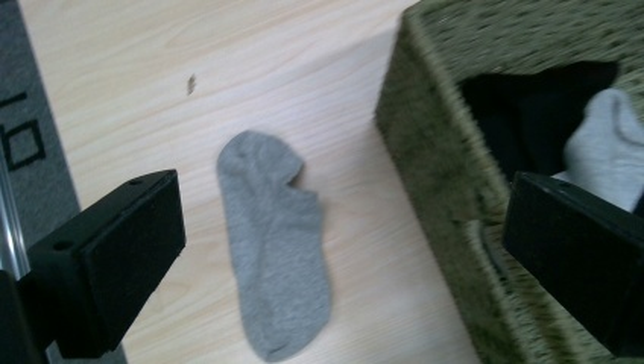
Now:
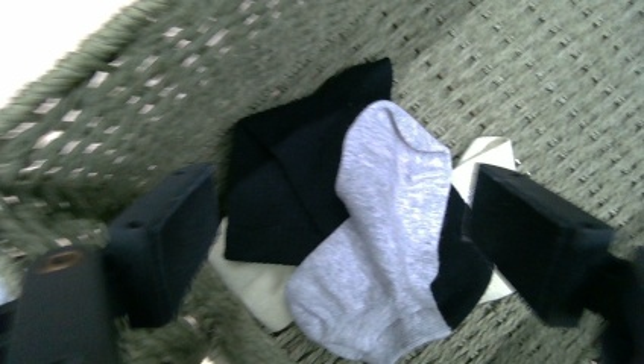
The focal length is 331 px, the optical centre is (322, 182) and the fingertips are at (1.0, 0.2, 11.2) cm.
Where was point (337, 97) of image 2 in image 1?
[562, 82]
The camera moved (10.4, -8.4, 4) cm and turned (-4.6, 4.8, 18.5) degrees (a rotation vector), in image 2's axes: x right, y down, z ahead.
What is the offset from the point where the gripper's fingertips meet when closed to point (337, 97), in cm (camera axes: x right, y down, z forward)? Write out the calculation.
Match in image 1: (562, 82)
Lens distortion: small
With the camera's turn undone = (562, 82) rotated by (4.6, -4.8, -18.5) degrees = (483, -8)
Shift in x = 483 - 337 = 146 px
Pixels from centre = 483 - 322 = 161 px
Depth = (focal length * move right - pixels from centre * move ahead) / shift = (331 * 10.4 - 161 * 4) / 146 = (3442.4 - 644) / 146 = 2798.4 / 146 = 19.2 cm
Right of the camera = (x - centre x) * depth / focal length = (337 - 322) * 19.2 / 331 = 0.9 cm
Down from the camera = (y - centre y) * depth / focal length = (97 - 182) * 19.2 / 331 = -4.9 cm
From the fingertips = (right, down, depth) - fingertips = (0.9, -4.9, 19.2) - (1.0, 0.2, 11.2) = (-0.1, -5.1, 8.0) cm
Between the fingers? no
